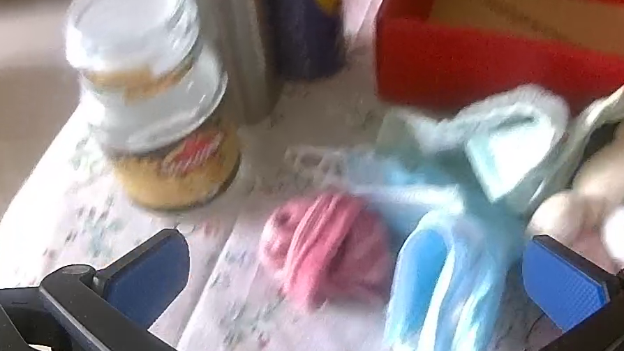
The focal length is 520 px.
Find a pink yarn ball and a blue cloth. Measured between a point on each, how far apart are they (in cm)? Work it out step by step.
Pink yarn ball: pixel (327, 252), depth ≈ 22.6 cm
Blue cloth: pixel (449, 301), depth ≈ 20.6 cm
Gap across the image ≈ 5.4 cm
Depth gap = 22.6 − 20.6 = 2.0 cm
Total distance = √(gap across the image² + depth gap²) = √(5.4² + 2.0²) = 5.8 cm
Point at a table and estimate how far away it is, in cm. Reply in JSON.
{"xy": [103, 207], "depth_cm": 29.5}
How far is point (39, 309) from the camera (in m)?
0.08
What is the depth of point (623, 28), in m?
0.40
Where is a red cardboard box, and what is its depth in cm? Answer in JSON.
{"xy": [571, 75], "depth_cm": 29.1}
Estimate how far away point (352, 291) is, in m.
0.25
